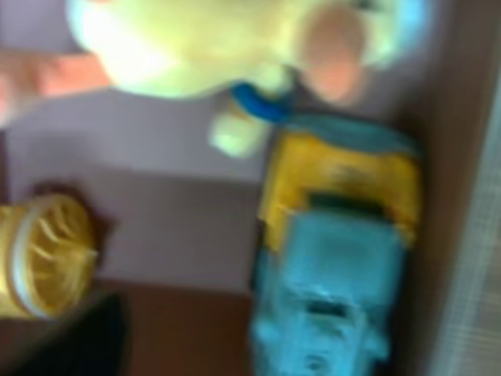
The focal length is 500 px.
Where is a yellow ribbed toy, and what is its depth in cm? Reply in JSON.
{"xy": [31, 271], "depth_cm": 19.5}
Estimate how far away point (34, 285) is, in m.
0.196
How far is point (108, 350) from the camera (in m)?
0.089
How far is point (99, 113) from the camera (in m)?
0.224
